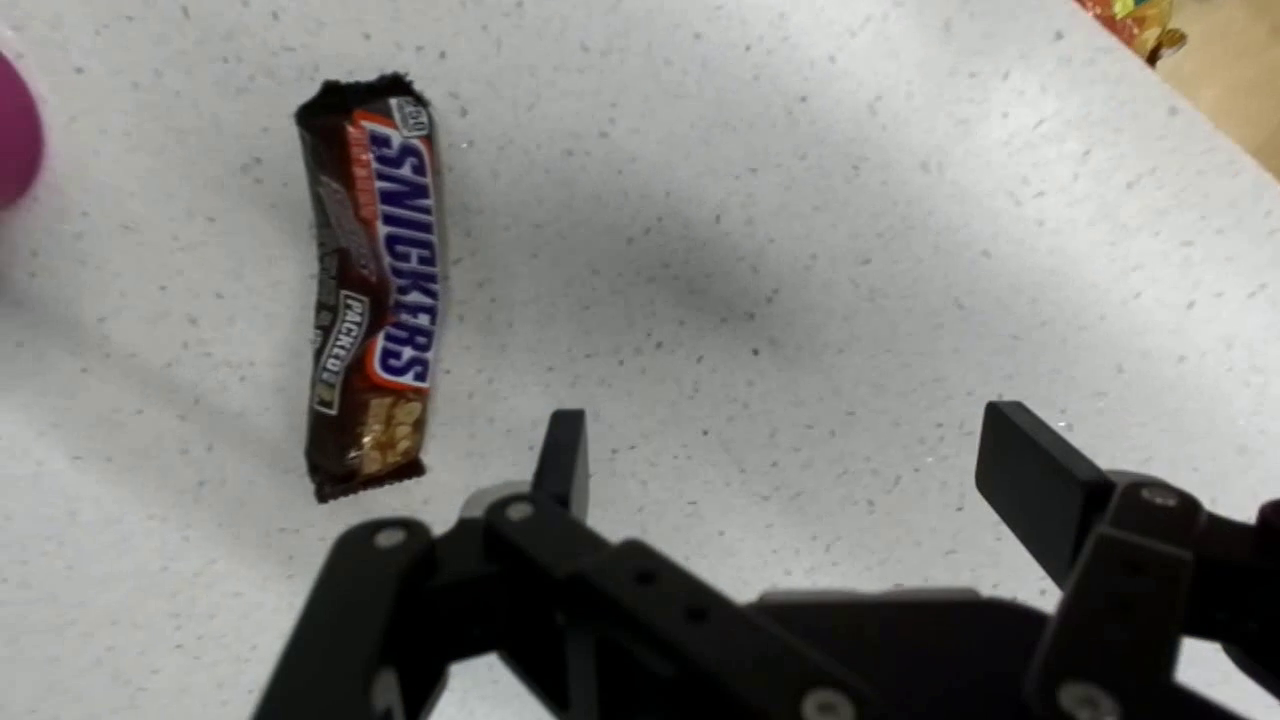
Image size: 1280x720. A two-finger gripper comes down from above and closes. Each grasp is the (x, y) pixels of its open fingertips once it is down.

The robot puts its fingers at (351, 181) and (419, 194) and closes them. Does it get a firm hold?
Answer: No

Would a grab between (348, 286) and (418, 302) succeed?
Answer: No

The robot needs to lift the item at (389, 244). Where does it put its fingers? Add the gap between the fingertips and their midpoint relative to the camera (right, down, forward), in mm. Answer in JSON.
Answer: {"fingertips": [[287, 279], [478, 309]], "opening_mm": 59, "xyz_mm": [-80, -17, 222]}

